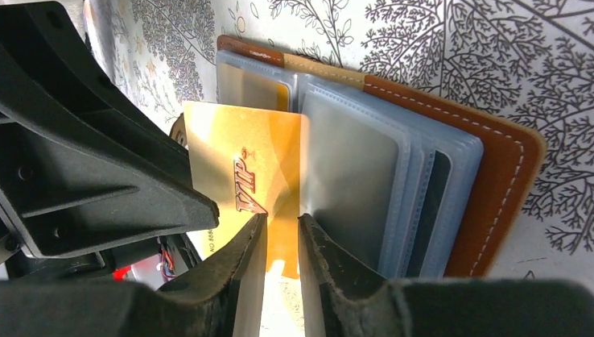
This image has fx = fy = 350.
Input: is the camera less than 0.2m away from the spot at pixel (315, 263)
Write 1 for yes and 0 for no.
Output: 1
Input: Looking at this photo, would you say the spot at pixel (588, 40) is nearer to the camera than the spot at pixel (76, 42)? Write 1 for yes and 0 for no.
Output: 1
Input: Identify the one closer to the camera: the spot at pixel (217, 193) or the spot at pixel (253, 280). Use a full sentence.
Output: Of the two, the spot at pixel (217, 193) and the spot at pixel (253, 280), the one nearest the camera is the spot at pixel (253, 280).
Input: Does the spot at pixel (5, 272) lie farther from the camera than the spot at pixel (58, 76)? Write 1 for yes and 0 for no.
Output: 1
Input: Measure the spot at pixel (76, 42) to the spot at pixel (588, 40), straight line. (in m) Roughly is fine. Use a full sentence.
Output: A string stretched from the spot at pixel (76, 42) to the spot at pixel (588, 40) would measure 0.19m.
